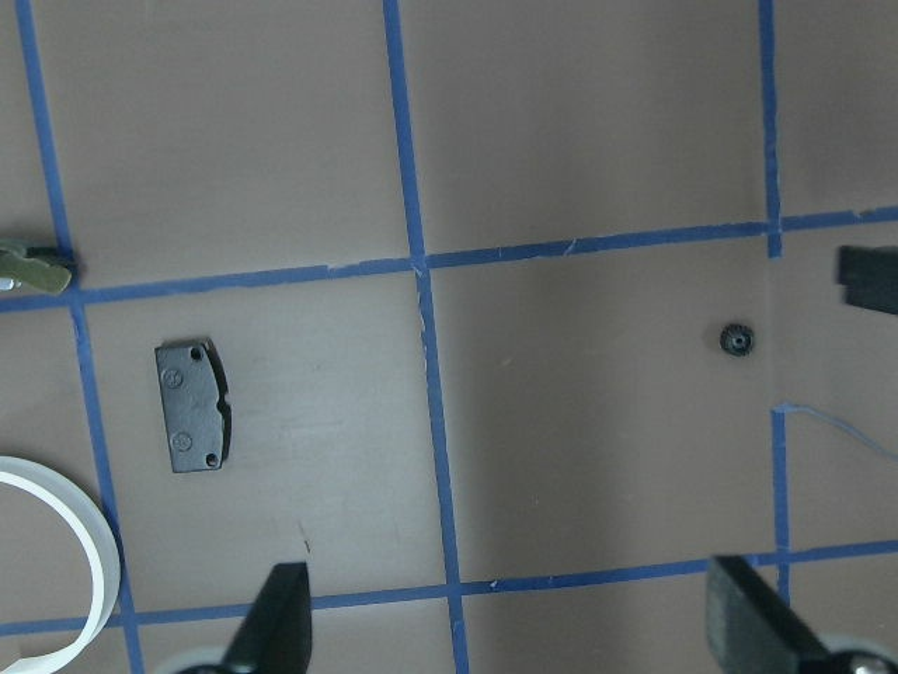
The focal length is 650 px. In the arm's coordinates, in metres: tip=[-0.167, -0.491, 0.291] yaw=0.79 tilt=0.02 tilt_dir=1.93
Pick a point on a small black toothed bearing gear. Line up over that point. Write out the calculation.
Small black toothed bearing gear: at (737, 337)
Spot straight below the gripper: (470, 380)
Gap right in the image ≈ 0.183 m
Gap up in the image ≈ 0.027 m
Image right, in the arm's axes = (cos(yaw), sin(yaw)) = (cos(0.79), sin(0.79)) = (0.704, 0.710)
Image up, in the arm's axes = (-sin(yaw), cos(yaw)) = (-0.710, 0.704)
Move = gap right * image right + gap up * image up = 0.183 * (0.704, 0.710) + 0.027 * (-0.710, 0.704) = (0.110, 0.149) m
Target = tip + move = (-0.167, -0.491) + (0.110, 0.149) = (-0.057, -0.342) m
Length of the move = sqrt(0.110^2 + 0.149^2) = 0.185 m
Lined up already (within 0.02 m)? 0.185 >= 0.02, so no
